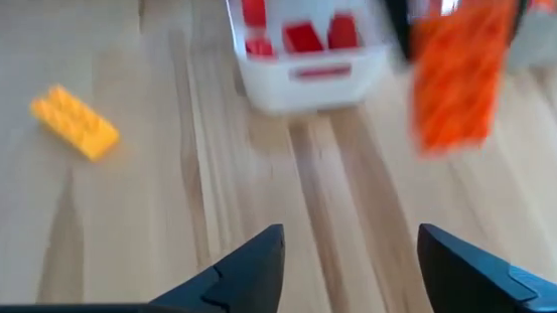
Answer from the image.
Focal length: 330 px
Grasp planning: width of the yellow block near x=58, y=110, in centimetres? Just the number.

3.3

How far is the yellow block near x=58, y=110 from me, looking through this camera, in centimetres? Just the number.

27.6

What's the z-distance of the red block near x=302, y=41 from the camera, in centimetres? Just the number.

33.7

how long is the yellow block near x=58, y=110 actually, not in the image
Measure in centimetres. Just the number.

6.7

